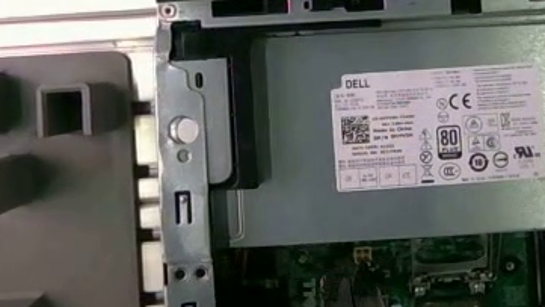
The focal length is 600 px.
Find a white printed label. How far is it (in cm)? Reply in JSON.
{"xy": [411, 129], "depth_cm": 22.0}
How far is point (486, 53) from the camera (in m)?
0.220
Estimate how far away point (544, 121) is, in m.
0.220
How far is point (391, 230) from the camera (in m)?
0.219
